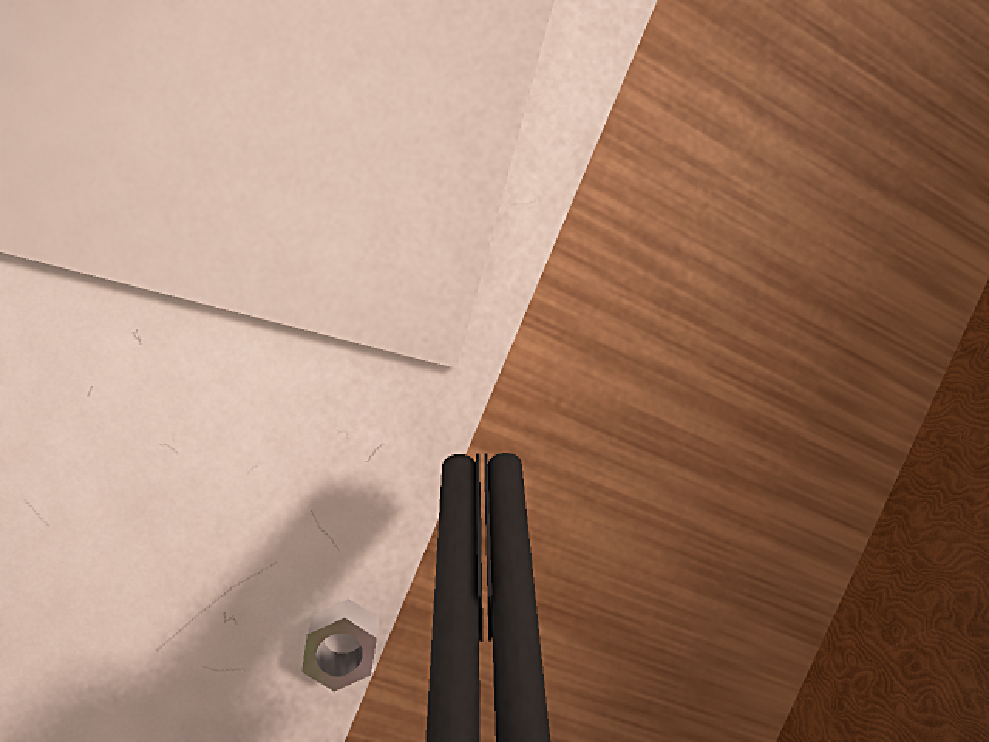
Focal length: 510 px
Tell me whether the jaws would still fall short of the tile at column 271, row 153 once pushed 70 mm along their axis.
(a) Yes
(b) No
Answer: (b) No
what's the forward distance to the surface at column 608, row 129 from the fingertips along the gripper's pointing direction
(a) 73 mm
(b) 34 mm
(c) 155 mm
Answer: (a) 73 mm
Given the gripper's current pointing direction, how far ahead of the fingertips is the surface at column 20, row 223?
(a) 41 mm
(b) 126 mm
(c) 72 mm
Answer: (a) 41 mm
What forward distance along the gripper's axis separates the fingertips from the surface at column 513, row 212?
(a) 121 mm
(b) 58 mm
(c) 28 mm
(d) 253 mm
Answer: (b) 58 mm
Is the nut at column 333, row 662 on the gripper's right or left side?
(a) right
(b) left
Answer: (b) left
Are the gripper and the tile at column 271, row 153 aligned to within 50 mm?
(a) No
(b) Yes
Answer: (a) No
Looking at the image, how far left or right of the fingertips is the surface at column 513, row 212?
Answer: right by 9 mm
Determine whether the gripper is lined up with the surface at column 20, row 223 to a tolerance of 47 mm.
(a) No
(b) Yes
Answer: (a) No
